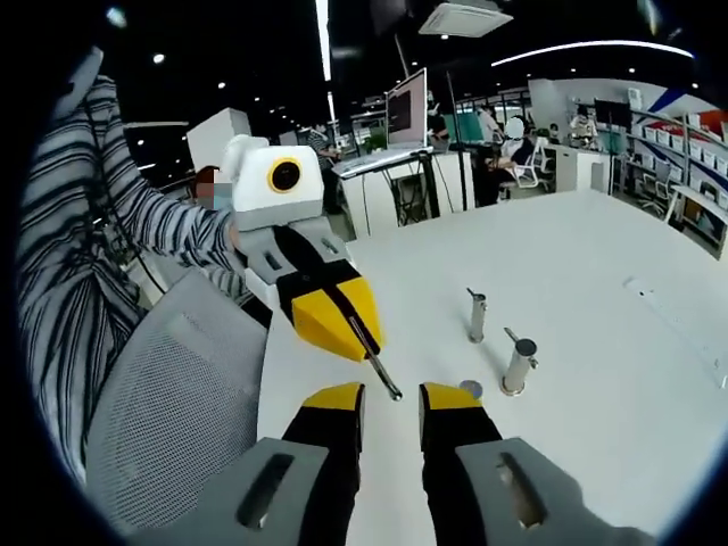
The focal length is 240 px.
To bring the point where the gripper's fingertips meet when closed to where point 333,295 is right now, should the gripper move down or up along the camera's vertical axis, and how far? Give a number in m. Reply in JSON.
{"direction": "up", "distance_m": 0.052}

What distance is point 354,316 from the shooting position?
12.9 cm

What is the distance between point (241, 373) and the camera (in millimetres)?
277

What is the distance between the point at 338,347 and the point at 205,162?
4.53 m

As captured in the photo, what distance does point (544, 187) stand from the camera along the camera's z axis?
8.955 feet

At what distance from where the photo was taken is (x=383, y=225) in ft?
7.10

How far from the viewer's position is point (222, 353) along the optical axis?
268 mm

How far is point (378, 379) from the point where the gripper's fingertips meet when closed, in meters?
0.13

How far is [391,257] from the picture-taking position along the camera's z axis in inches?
18.64

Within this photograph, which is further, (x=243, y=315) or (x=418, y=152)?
(x=418, y=152)

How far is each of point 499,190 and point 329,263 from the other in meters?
2.47

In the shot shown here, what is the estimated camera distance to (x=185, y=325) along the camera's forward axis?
9.32 inches

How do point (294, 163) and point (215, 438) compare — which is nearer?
point (294, 163)

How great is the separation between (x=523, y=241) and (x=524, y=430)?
37.9 centimetres

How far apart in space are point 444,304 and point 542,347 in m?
0.15

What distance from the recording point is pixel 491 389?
20.4 centimetres

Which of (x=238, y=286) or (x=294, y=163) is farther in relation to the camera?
(x=238, y=286)

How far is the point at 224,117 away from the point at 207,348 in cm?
425.3

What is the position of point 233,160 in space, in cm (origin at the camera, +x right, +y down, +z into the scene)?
(-11.6, -9.4, 15.1)

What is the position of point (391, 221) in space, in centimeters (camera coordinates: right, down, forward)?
(12.0, -51.8, 213.9)

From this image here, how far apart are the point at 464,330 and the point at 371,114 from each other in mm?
4967

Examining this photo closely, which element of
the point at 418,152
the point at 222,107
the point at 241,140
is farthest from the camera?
the point at 222,107

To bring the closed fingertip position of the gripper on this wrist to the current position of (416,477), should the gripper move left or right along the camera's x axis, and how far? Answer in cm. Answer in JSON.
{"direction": "right", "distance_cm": 2.8}

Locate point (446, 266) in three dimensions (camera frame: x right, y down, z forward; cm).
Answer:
(11.7, -2.0, 40.6)

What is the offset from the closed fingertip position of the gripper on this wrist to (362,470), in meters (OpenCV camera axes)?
(-0.018, 0.107, 0.037)

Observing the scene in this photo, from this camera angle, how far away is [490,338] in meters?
0.26

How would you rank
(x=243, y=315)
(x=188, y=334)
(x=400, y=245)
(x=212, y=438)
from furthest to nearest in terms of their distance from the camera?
(x=400, y=245)
(x=243, y=315)
(x=188, y=334)
(x=212, y=438)
